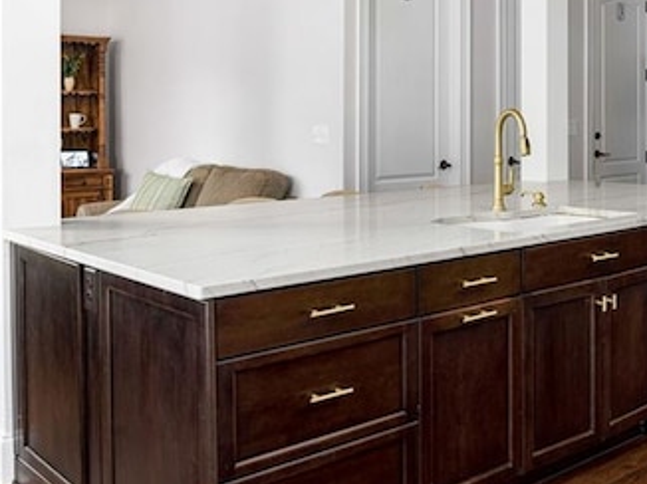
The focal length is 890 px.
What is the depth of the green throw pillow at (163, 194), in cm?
564.8
